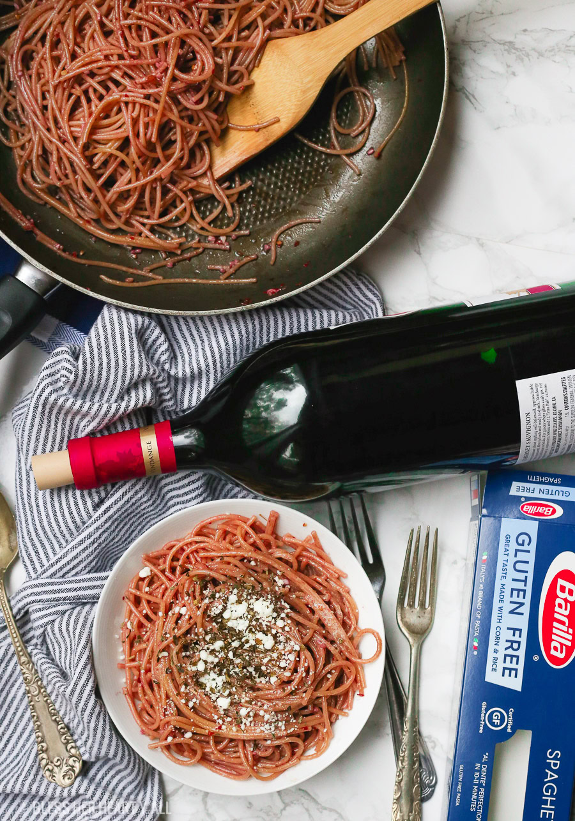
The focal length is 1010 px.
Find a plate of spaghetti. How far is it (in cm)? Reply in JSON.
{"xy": [238, 647], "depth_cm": 60.2}
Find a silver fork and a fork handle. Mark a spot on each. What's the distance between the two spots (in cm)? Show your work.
Silver fork: pixel (391, 666), depth ≈ 64.1 cm
Fork handle: pixel (397, 725), depth ≈ 63.8 cm
Gap in the image plane ≈ 3.6 cm
Depth gap = 64.1 − 63.8 = 0.3 cm
Total distance = √(gap in the image plane² + depth gap²) = √(3.6² + 0.3²) = 3.6 cm
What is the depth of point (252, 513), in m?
0.62
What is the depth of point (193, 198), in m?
0.63
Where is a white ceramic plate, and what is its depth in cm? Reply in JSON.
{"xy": [117, 615], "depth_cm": 61.9}
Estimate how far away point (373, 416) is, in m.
0.56
